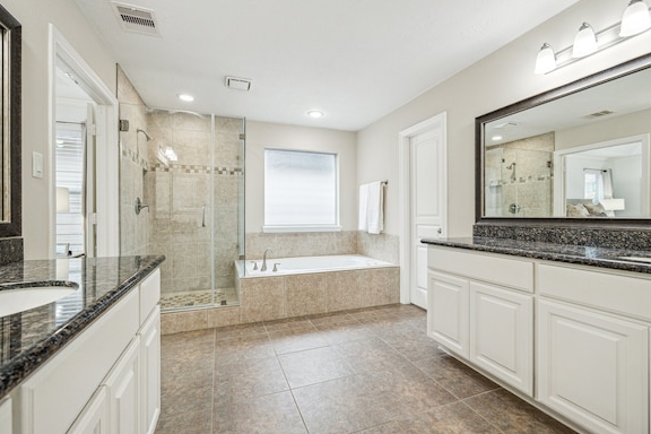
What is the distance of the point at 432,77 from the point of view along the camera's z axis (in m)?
2.70

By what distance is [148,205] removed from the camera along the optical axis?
3.07 metres

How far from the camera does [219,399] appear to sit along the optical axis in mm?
1651

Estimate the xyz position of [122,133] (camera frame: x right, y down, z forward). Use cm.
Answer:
(-181, -74, 254)

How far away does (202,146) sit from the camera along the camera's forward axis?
3093 millimetres

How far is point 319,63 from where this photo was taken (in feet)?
8.04

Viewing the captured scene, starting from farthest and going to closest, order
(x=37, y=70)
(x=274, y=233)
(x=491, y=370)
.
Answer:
(x=274, y=233) → (x=491, y=370) → (x=37, y=70)

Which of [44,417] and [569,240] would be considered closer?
[44,417]

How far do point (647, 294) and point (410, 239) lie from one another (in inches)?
88.8

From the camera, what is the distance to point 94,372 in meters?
0.70

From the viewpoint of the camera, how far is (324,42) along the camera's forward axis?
7.08 ft

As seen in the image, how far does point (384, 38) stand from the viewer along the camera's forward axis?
213 centimetres

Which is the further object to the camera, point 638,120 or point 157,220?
point 157,220

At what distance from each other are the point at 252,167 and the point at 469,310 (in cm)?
299

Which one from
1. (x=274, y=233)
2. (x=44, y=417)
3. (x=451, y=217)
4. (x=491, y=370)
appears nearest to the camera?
(x=44, y=417)

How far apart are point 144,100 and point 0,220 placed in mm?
2502

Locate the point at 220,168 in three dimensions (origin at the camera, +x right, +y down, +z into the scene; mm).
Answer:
(-1139, -520, 3116)

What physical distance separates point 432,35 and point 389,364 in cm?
235

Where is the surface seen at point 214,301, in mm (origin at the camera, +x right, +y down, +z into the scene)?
(-1113, 837, 2847)

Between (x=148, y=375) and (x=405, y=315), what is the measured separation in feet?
8.01

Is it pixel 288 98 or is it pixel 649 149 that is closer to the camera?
pixel 649 149

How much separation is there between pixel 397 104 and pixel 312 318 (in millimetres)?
2544

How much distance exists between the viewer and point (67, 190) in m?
2.72
